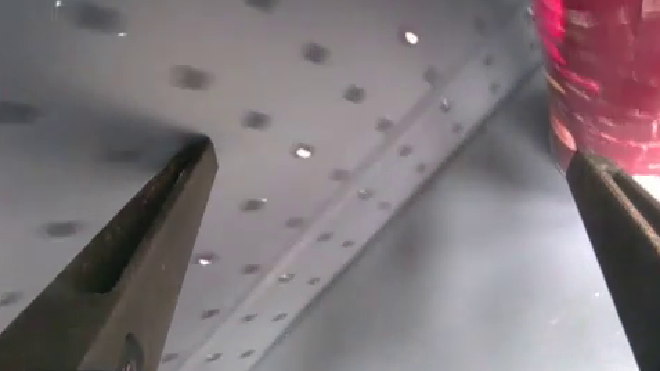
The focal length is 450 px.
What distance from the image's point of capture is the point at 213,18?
98 mm

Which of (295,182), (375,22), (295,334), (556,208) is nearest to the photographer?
(375,22)

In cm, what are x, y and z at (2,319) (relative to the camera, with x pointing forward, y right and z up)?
(11.8, -8.2, -3.4)

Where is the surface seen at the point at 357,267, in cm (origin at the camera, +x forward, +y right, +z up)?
(21.9, 1.4, -4.0)

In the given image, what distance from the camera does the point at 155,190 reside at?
0.340 feet

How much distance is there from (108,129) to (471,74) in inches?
5.07

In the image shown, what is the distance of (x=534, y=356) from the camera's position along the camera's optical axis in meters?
0.178

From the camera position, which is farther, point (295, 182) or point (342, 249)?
point (342, 249)

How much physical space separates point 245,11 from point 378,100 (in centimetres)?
6.1

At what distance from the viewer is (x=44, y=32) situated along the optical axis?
8.2cm

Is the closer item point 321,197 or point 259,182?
point 259,182

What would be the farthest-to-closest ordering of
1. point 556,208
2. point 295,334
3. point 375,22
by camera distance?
point 295,334, point 556,208, point 375,22

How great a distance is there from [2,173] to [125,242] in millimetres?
28

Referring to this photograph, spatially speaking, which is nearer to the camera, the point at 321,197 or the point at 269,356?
the point at 321,197

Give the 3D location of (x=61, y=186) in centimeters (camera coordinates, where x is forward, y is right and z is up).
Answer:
(10.3, -5.9, 0.0)

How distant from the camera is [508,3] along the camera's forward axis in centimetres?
15.7

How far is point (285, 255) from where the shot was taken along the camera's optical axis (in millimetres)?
179

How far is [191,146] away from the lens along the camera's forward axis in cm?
11.7

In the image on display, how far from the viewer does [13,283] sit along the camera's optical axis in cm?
11.2

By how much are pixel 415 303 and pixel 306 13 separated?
141 millimetres

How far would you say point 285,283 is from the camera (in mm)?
193

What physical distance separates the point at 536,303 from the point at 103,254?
0.537 ft

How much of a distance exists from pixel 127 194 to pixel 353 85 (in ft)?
0.229
